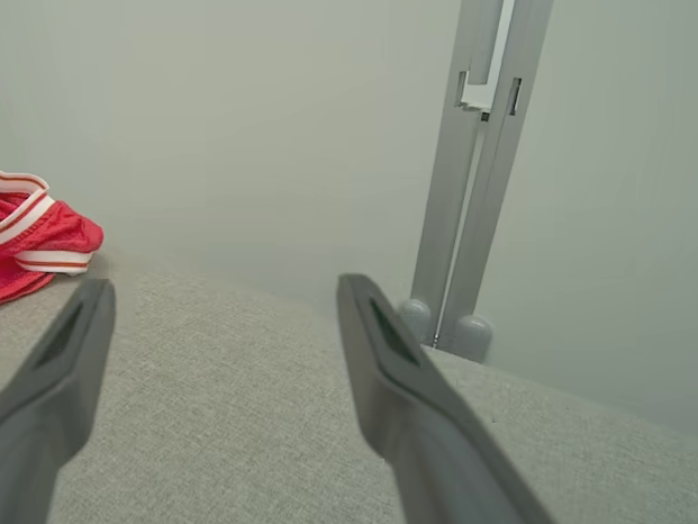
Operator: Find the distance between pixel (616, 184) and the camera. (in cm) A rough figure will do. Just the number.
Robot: 58
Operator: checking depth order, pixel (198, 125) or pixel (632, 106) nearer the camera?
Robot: pixel (632, 106)
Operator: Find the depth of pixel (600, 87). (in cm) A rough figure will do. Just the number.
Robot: 55
